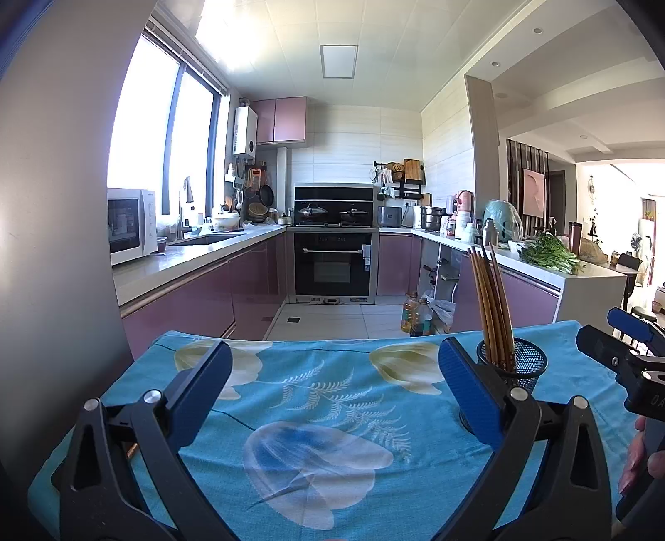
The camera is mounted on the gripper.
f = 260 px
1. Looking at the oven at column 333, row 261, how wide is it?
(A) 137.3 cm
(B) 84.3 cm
B
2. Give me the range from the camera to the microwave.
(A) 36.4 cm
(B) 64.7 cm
B
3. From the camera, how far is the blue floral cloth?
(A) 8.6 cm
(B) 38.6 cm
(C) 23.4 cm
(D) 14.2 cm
C
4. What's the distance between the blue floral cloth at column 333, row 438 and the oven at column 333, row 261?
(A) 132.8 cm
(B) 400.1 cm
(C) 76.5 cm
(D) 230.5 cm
D
